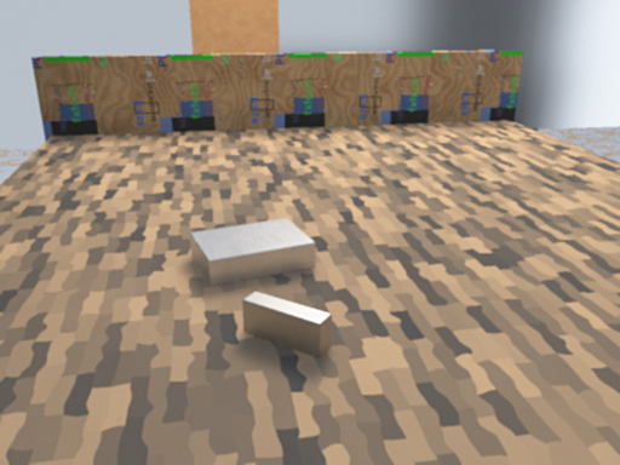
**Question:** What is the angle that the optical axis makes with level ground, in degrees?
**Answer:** 22

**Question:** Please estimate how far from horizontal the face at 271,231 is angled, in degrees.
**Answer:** 0

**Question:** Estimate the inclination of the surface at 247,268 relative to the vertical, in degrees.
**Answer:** 0

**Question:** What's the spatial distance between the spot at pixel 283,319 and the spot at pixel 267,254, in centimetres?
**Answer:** 13.0

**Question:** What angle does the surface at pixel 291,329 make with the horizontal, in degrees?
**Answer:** 90

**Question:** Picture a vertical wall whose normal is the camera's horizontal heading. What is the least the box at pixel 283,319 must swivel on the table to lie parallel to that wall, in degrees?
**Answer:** 31

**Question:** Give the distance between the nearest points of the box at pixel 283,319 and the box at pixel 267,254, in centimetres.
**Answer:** 8.2

